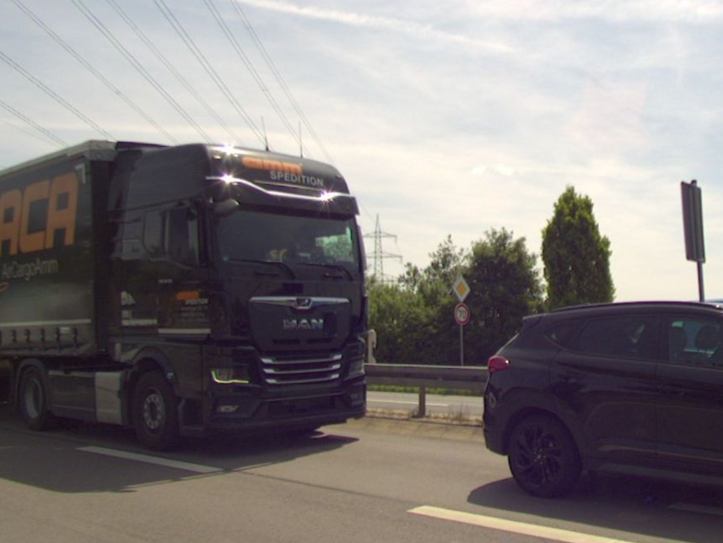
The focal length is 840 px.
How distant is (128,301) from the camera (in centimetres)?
1119

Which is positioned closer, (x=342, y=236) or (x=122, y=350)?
(x=122, y=350)

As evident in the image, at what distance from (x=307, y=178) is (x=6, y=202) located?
5666 millimetres

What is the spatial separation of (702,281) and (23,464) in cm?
814

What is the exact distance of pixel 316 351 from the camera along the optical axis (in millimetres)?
10844

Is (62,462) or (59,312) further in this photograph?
(59,312)

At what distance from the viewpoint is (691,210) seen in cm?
946

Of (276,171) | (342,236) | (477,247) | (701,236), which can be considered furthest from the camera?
(477,247)

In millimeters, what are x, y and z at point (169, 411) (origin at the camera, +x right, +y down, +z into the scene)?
(-2268, 1640, 10336)

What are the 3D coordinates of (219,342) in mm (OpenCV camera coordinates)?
(-1592, 800, 9869)

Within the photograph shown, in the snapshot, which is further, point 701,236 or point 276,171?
point 276,171

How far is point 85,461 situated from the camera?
1032 centimetres

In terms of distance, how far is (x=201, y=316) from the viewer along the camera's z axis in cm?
1008

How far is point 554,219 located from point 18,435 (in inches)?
848

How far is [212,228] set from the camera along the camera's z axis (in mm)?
12248

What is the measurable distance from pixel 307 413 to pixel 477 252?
43.2 meters

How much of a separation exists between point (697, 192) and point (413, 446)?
15.0 ft

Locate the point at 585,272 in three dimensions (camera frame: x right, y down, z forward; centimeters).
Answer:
(808, 0, 2961)

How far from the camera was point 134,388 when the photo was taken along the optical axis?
37.0 ft

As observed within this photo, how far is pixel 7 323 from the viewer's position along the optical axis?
13.8m

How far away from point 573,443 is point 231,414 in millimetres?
4485

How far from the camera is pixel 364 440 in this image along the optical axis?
36.6ft

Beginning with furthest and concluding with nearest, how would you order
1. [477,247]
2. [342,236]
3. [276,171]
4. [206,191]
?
[477,247] → [342,236] → [276,171] → [206,191]
